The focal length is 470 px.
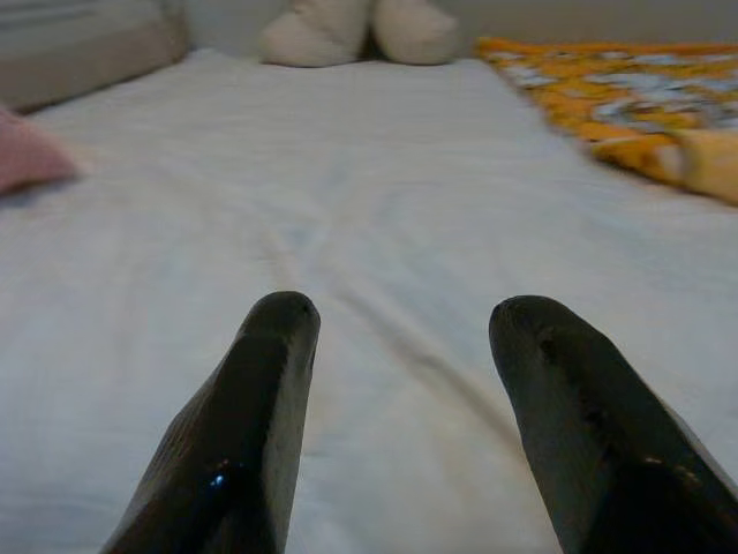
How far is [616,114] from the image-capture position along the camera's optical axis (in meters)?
0.675

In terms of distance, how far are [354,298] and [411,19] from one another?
0.902 meters

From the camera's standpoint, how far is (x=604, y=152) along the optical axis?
52.7cm

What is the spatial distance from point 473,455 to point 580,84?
81.8 cm

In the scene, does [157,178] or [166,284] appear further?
[157,178]

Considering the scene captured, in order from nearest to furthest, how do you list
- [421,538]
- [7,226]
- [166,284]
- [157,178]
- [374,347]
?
[421,538] → [374,347] → [166,284] → [7,226] → [157,178]

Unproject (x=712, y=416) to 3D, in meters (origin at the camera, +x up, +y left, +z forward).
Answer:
(-0.075, -0.178, 0.244)

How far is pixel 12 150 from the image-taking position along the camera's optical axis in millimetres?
445

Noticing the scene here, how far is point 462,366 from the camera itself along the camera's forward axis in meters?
0.273

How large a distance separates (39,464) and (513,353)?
0.251m

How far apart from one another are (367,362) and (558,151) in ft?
1.407

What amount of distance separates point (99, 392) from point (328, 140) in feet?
1.446

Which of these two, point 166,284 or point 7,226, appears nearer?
point 166,284

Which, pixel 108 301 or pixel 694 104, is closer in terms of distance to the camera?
pixel 108 301

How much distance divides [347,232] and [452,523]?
248mm

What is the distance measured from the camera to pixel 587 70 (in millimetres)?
940

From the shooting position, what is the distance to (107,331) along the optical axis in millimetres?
293

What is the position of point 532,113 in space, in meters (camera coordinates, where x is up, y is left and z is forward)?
(0.245, -0.250, 0.721)

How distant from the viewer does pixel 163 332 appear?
11.52 inches

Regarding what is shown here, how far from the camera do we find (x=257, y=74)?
38.28 inches

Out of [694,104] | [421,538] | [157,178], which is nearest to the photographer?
[421,538]

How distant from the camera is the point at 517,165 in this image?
0.536 metres

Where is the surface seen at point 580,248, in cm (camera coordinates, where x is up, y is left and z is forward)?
(2.0, -17.2, 38.3)
